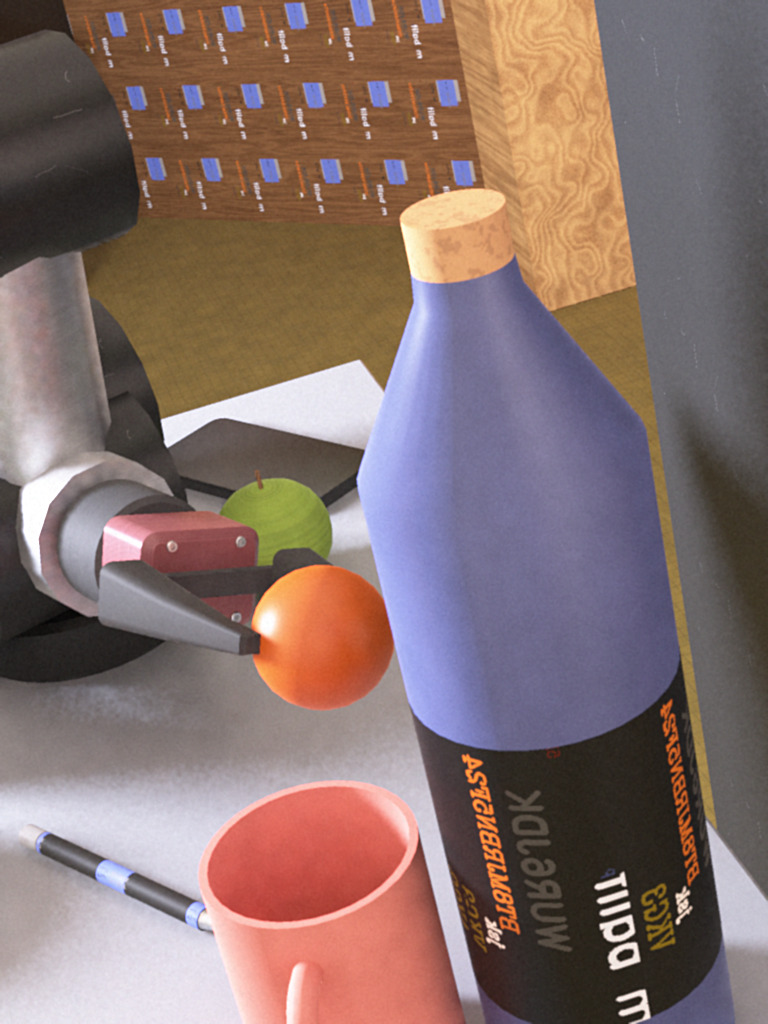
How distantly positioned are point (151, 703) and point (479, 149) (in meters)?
2.82

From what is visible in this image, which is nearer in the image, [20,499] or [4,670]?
[20,499]

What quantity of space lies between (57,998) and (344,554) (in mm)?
338

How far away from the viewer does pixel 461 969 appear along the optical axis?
69.8 cm

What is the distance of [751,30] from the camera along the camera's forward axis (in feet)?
3.17

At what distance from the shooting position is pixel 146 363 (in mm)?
3737

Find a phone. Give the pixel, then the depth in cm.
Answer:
[266,449], 111.9 cm

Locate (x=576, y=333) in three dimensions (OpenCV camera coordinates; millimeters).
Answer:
(360, -334, 3430)

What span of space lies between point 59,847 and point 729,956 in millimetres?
298

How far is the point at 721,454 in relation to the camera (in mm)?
1215

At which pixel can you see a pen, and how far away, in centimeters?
[117, 877], 77.6 centimeters

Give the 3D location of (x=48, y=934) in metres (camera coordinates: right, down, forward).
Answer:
(-0.140, 0.177, 0.767)

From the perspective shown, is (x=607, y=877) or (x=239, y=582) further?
(x=239, y=582)

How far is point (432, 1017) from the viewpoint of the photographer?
2.046 feet

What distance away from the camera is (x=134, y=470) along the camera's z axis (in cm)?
86.9

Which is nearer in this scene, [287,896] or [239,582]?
[287,896]

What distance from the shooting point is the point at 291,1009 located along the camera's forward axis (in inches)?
22.63

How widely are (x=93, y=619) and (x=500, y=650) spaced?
1.425 feet

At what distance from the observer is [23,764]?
2.899 ft
